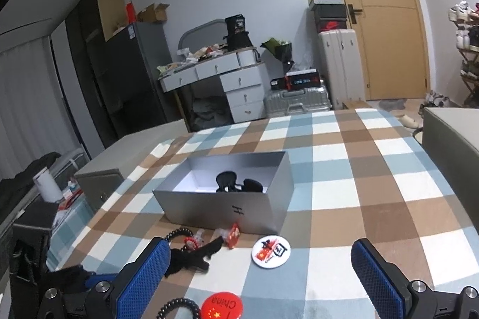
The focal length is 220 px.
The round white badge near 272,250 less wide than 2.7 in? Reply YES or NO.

YES

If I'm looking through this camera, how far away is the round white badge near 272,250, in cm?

22.6 cm

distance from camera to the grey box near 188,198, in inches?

10.5 in

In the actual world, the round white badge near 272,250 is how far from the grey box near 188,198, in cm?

12.5 cm

